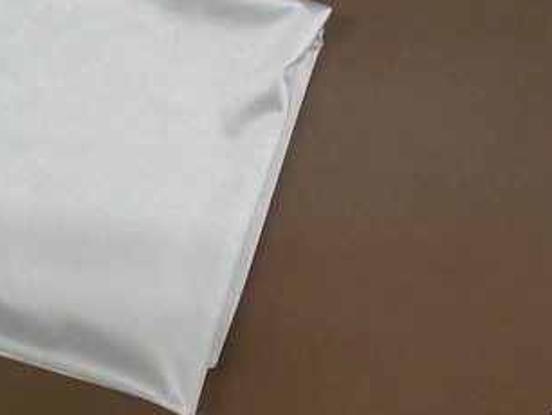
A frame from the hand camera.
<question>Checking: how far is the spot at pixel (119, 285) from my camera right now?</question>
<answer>about 22.4 inches</answer>
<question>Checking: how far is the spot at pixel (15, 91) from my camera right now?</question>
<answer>about 22.2 inches</answer>
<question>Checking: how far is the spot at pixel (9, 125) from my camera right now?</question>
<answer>about 22.3 inches</answer>
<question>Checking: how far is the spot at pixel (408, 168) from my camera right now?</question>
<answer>about 22.6 inches</answer>
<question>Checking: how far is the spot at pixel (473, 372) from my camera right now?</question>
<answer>about 22.9 inches</answer>
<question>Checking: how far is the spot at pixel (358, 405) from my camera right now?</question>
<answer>about 22.9 inches</answer>
